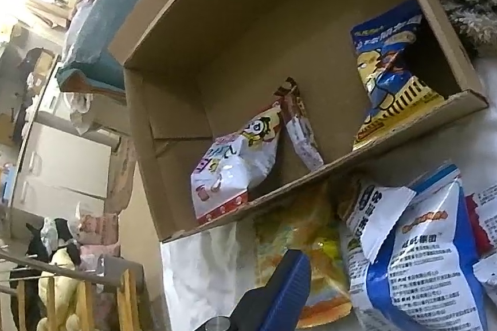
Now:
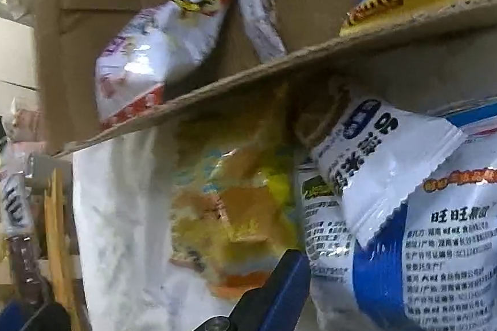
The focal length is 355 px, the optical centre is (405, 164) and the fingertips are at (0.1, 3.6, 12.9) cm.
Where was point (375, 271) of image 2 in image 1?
[377, 281]
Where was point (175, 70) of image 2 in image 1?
[252, 181]
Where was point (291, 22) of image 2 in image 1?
[323, 140]
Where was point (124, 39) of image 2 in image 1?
[209, 160]
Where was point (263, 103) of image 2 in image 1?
[313, 196]
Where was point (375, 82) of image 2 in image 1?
[382, 174]
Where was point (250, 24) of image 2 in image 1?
[297, 146]
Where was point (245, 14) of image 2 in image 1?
[292, 139]
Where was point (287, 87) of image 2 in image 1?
[327, 185]
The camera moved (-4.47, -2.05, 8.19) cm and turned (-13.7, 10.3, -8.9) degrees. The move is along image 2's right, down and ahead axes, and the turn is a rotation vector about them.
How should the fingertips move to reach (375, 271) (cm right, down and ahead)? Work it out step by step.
Same point in image 1: (377, 281)
Lens distortion: small
Without the rotation = (377, 281) rotated by (13.7, -10.3, 8.9) degrees = (303, 184)
Parallax in y = 184 - 271 = -87 px
Pixels from centre = 184 - 164 = 20 px
Depth = (focal length × move down - pixels from centre × move ahead) / parallax = (355 × (-2.05) - 20 × 8.19) / (-87) = (-727.75 - 163.8) / (-87) = -891.55 / (-87) = 10.2 cm
Right of the camera = (x - centre x) × depth / focal length = (375 - 405) × 10.2 / 355 = -0.9 cm
Down from the camera = (y - centre y) × depth / focal length = (271 - 164) × 10.2 / 355 = 3.1 cm
From the fingertips = (right, down, depth) - fingertips = (-0.9, 3.1, 10.2) - (0.1, 3.6, 12.9) = (-1.0, -0.5, -2.7) cm
Would closing now pinch that exact spot? maybe
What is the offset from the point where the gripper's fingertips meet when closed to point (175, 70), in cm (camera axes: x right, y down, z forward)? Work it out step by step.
Same point in image 1: (252, 181)
Lens distortion: too large to triangulate
Estimated depth ≈ 13.9 cm
Right of the camera ≈ -11.0 cm
Down from the camera ≈ -4.5 cm
From the fingertips = (right, down, depth) - fingertips = (-11.0, -4.5, 13.9) - (0.1, 3.6, 12.9) = (-11.1, -8.1, 1.0) cm
Would closing now pinch that exact spot? no
